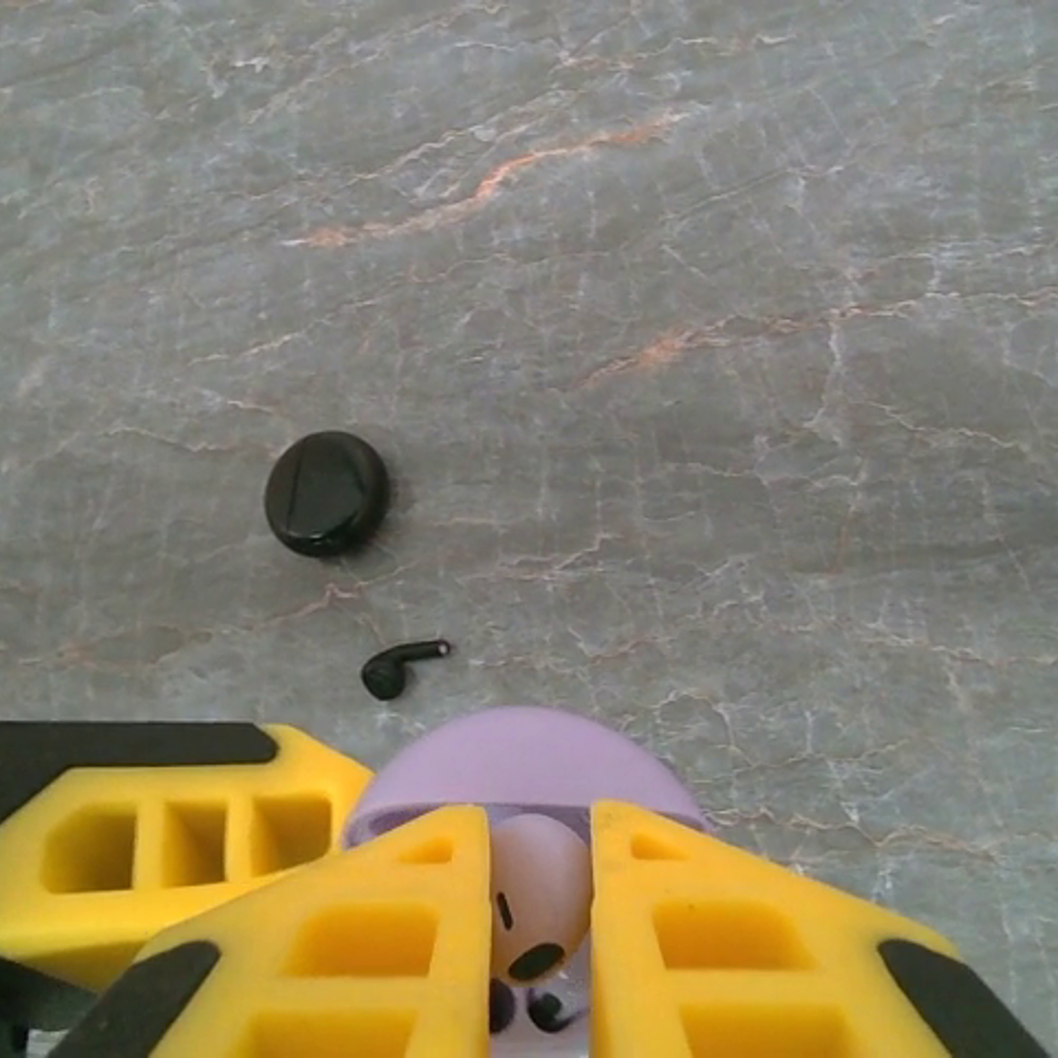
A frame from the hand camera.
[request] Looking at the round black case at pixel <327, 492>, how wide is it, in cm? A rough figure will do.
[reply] 5 cm.
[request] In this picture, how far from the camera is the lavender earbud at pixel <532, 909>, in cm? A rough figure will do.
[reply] 9 cm.
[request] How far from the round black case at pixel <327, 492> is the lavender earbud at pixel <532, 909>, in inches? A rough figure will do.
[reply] 10 in.
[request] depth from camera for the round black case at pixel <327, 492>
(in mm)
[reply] 319 mm.
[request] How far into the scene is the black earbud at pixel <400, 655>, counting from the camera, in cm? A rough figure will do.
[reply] 31 cm.
